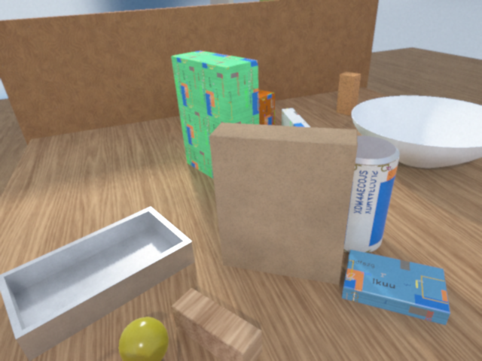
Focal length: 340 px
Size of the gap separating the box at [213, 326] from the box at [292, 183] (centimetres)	6.3
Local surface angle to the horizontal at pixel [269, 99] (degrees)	89
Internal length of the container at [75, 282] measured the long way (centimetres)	16.2
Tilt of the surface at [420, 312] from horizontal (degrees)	90
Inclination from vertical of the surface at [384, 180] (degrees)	0
